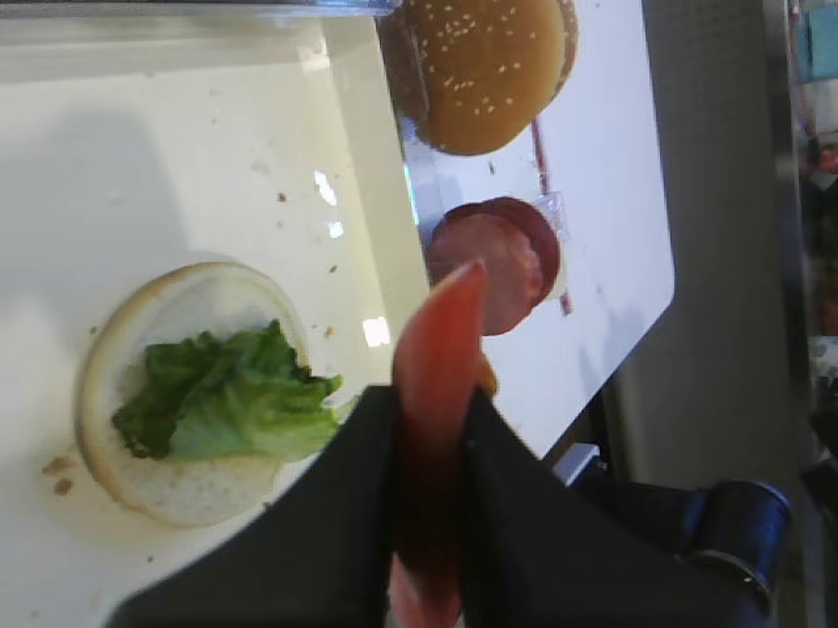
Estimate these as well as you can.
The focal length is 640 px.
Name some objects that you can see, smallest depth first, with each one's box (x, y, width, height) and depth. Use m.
- green lettuce leaf: [114, 322, 226, 140]; 0.204 m
- white tray: [0, 18, 427, 610]; 0.218 m
- sesame burger bun: [76, 263, 230, 264]; 0.228 m
- sesame burger bun: [381, 0, 196, 156]; 0.283 m
- red meat slice: [428, 198, 132, 137]; 0.299 m
- white tray: [406, 0, 268, 457]; 0.545 m

